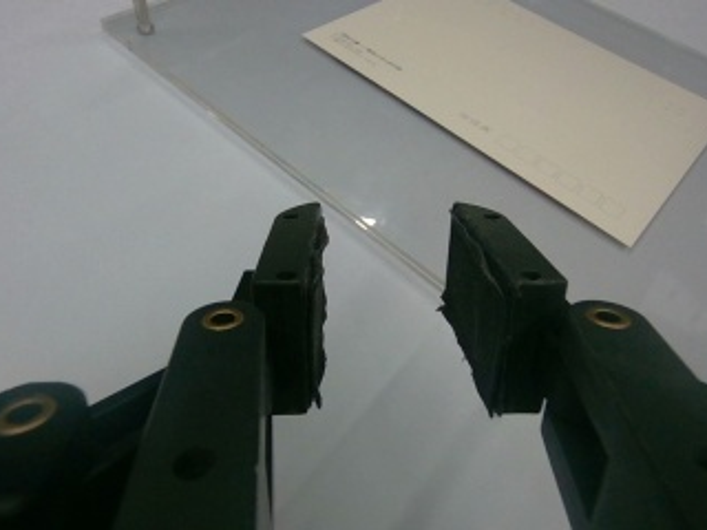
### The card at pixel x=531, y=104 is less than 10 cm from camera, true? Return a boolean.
false

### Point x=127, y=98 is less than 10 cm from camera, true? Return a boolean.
false

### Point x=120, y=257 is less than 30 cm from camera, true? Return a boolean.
true

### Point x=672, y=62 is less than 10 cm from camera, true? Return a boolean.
false

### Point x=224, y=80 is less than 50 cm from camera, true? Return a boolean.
true

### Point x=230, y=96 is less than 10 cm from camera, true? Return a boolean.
false

